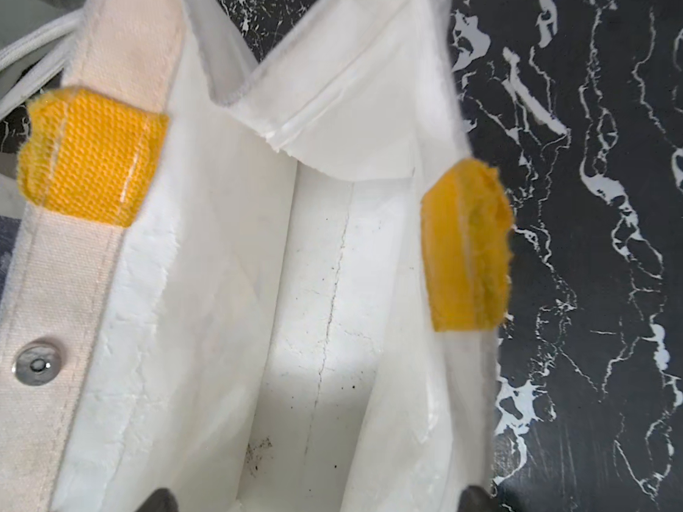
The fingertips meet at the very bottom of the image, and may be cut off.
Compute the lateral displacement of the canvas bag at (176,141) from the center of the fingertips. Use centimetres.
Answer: From here, 5.4 centimetres left.
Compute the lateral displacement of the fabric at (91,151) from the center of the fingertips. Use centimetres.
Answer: From here, 7.5 centimetres left.
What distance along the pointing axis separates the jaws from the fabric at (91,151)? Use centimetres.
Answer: The fabric at (91,151) is 7.1 centimetres ahead.
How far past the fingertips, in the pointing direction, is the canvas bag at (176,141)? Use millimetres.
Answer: It's 92 millimetres.
